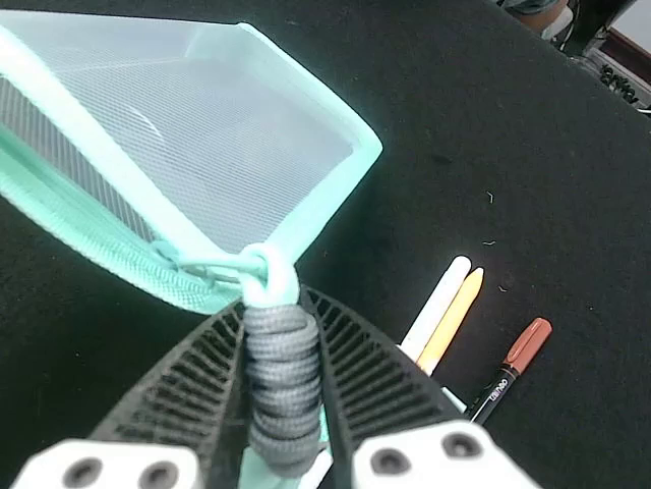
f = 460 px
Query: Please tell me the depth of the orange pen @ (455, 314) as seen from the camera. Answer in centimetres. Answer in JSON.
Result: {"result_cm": 27.3}
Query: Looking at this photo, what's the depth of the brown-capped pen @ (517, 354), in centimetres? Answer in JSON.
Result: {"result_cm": 27.2}
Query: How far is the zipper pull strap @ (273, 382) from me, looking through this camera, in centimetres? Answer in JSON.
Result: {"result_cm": 10.7}
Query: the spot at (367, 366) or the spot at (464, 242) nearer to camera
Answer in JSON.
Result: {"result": "spot at (367, 366)"}
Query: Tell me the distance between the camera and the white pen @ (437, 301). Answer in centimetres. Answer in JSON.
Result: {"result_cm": 27.5}
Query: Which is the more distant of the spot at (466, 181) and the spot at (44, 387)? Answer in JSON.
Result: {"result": "spot at (466, 181)"}
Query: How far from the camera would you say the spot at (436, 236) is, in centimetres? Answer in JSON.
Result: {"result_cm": 29.2}
